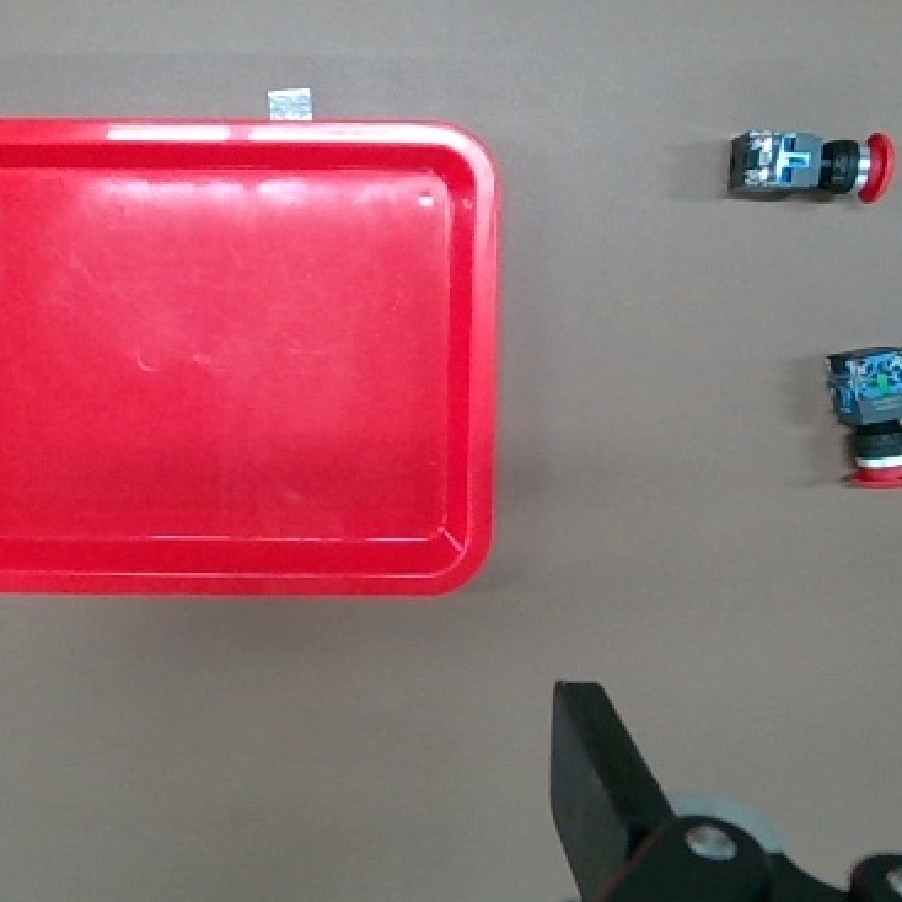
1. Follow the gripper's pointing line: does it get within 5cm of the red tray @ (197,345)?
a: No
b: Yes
a
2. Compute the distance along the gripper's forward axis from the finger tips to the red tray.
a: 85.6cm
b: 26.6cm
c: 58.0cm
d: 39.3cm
d
